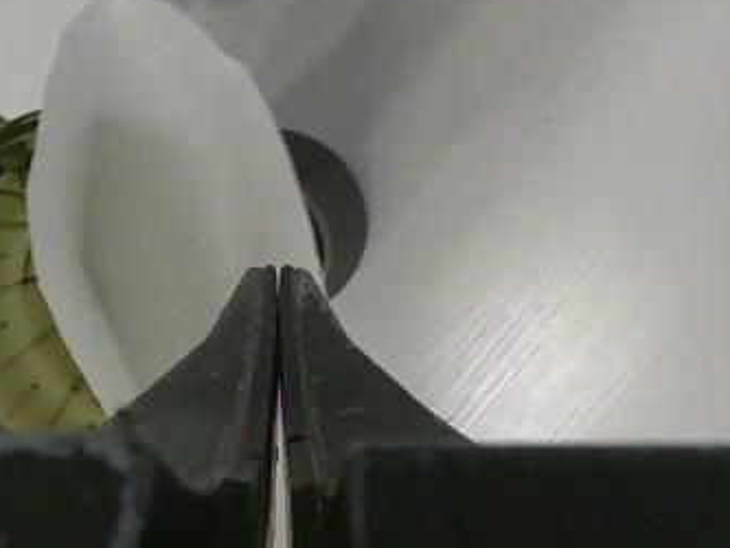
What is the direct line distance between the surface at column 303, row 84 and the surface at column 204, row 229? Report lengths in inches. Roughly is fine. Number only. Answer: 9
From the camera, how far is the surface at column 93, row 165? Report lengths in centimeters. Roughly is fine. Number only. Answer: 18
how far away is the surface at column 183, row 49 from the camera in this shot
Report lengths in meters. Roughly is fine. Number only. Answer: 0.18
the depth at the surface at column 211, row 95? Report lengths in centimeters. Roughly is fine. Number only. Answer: 18
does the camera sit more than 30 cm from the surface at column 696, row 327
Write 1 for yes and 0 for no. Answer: 1
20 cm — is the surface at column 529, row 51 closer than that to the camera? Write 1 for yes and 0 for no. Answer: 0
